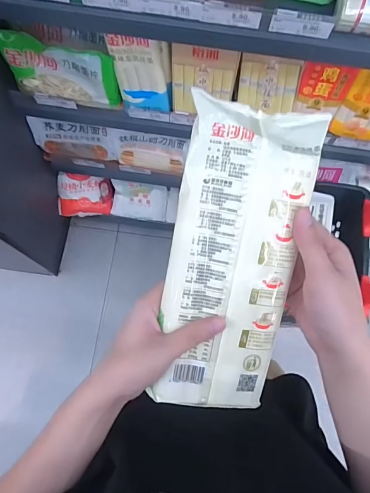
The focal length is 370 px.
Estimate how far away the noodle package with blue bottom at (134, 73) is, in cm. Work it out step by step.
Edges: (137, 37), (137, 108)
Actual size ≈ 15.8 cm
Size in pixels = 108 − 37 = 71 px
Depth = focal length × actual size ÷ size in pixels = 370 × 15.8 ÷ 71 = 82.3 cm
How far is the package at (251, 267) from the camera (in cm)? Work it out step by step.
Edges: (259, 111), (201, 405)
Actual size ≈ 27.2 cm
Size in pixels = √((259 − 201)² + (405 − 111)²) = 300 px
Depth = focal length × actual size ÷ size in pixels = 370 × 27.2 ÷ 300 = 33.5 cm
